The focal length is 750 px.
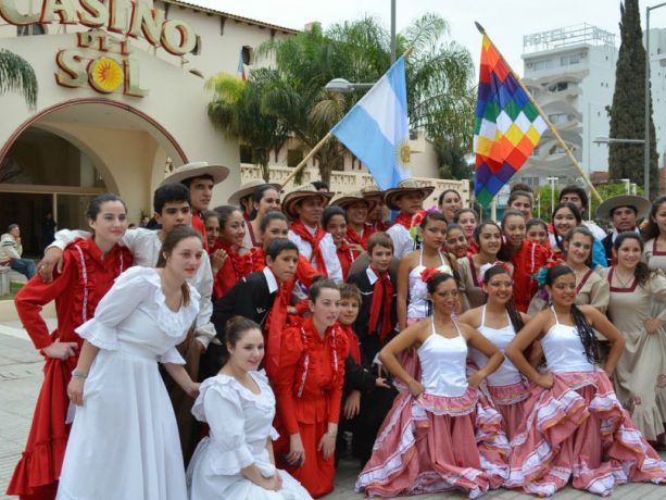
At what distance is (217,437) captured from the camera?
13.2 feet

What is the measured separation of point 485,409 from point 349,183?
21.8 metres

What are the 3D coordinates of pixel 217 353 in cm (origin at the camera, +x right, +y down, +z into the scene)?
(-72, 65, 467)

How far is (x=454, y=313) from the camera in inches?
216

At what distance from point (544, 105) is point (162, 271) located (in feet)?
236

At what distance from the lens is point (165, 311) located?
12.8ft

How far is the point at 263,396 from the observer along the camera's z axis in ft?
13.9

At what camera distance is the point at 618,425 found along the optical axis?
16.5 feet

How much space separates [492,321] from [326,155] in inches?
666

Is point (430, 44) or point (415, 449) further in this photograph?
point (430, 44)

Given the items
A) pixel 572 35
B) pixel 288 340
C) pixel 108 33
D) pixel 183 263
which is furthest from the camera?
pixel 572 35

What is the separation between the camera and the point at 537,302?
18.2 feet

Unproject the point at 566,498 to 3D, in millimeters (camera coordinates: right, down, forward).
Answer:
(1493, 1587, 4741)

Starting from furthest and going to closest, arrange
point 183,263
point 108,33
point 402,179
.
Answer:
point 108,33 > point 402,179 > point 183,263

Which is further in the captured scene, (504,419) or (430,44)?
(430,44)

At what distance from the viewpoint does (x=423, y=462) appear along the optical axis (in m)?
4.97

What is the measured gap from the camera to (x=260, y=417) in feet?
13.7

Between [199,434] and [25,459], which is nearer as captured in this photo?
[25,459]

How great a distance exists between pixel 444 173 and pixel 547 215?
579 inches

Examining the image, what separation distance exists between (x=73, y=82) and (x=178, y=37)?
12.7 ft

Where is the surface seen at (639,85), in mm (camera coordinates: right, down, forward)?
(16135, -8669, 38976)

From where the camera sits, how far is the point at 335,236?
6033 mm

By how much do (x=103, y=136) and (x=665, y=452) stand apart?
68.9ft
